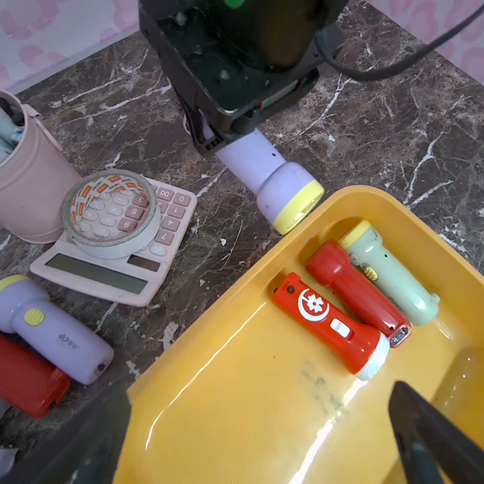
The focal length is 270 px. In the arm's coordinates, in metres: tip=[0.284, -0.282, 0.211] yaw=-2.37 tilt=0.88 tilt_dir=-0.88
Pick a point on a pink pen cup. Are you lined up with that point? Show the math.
Pink pen cup: at (14, 185)
Going straight down, the gripper lands at: (241, 374)
Offset right in the picture ≈ -0.197 m
Offset up in the picture ≈ 0.139 m
Picture right, in the arm's axes = (cos(yaw), sin(yaw)) = (cos(-2.37), sin(-2.37)) = (-0.717, -0.697)
Picture up, in the arm's axes = (-sin(yaw), cos(yaw)) = (0.697, -0.717)
Move = offset right * picture right + offset up * picture up = -0.197 * (-0.717, -0.697) + 0.139 * (0.697, -0.717) = (0.238, 0.038) m
Goal = tip + move = (0.284, -0.282) + (0.238, 0.038) = (0.522, -0.244) m
Length of the move = sqrt(0.238^2 + 0.038^2) = 0.241 m
Lined up (within 0.02 m)? 0.241 >= 0.02, so no
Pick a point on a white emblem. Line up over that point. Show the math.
White emblem: at (315, 304)
Going straight down, the gripper lands at: (241, 374)
Offset right in the picture ≈ 0.072 m
Offset up in the picture ≈ 0.060 m
Picture right, in the arm's axes = (cos(yaw), sin(yaw)) = (cos(-2.37), sin(-2.37)) = (-0.717, -0.697)
Picture up, in the arm's axes = (-sin(yaw), cos(yaw)) = (0.697, -0.717)
Move = offset right * picture right + offset up * picture up = 0.072 * (-0.717, -0.697) + 0.060 * (0.697, -0.717) = (-0.010, -0.093) m
Goal = tip + move = (0.284, -0.282) + (-0.010, -0.093) = (0.274, -0.375) m
Length of the move = sqrt((-0.010)^2 + (-0.093)^2) = 0.094 m
Lined up before moving (within 0.02 m)? 0.094 >= 0.02, so no
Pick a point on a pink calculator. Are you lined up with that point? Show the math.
Pink calculator: at (113, 264)
Going straight down, the gripper lands at: (241, 374)
Offset right in the picture ≈ -0.133 m
Offset up in the picture ≈ 0.096 m
Picture right, in the arm's axes = (cos(yaw), sin(yaw)) = (cos(-2.37), sin(-2.37)) = (-0.717, -0.697)
Picture up, in the arm's axes = (-sin(yaw), cos(yaw)) = (0.697, -0.717)
Move = offset right * picture right + offset up * picture up = -0.133 * (-0.717, -0.697) + 0.096 * (0.697, -0.717) = (0.162, 0.024) m
Goal = tip + move = (0.284, -0.282) + (0.162, 0.024) = (0.446, -0.258) m
Length of the move = sqrt(0.162^2 + 0.024^2) = 0.164 m
Lined up (within 0.02 m)? 0.164 >= 0.02, so no
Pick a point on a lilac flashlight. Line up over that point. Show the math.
Lilac flashlight: at (273, 185)
Going straight down, the gripper lands at: (241, 374)
Offset right in the picture ≈ 0.016 m
Offset up in the picture ≈ 0.120 m
Picture right, in the arm's axes = (cos(yaw), sin(yaw)) = (cos(-2.37), sin(-2.37)) = (-0.717, -0.697)
Picture up, in the arm's axes = (-sin(yaw), cos(yaw)) = (0.697, -0.717)
Move = offset right * picture right + offset up * picture up = 0.016 * (-0.717, -0.697) + 0.120 * (0.697, -0.717) = (0.072, -0.097) m
Goal = tip + move = (0.284, -0.282) + (0.072, -0.097) = (0.356, -0.379) m
Length of the move = sqrt(0.072^2 + (-0.097)^2) = 0.121 m
Lined up before moving (within 0.02 m)? 0.121 >= 0.02, so no
